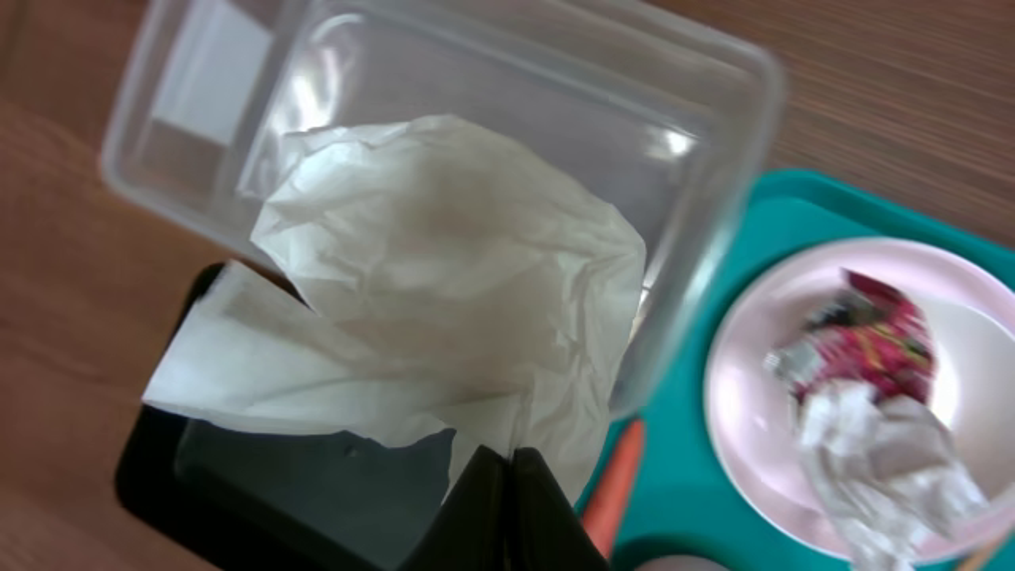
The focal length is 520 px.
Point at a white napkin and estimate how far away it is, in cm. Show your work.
Pixel: (893, 484)
Edges: (821, 502), (948, 433)
Apparent span = √((948 - 821)² + (502 - 433)²) = 145 px
Physical span ≈ 6.8 cm
Distance = focal length · physical span / apparent span = 520 · 6.8 / 145 = 24.4 cm
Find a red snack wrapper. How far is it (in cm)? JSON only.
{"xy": [865, 343], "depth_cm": 24.4}
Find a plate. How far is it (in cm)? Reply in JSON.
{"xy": [925, 270], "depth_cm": 29.0}
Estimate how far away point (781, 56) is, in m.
0.33
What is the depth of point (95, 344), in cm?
39.8
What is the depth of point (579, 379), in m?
0.13
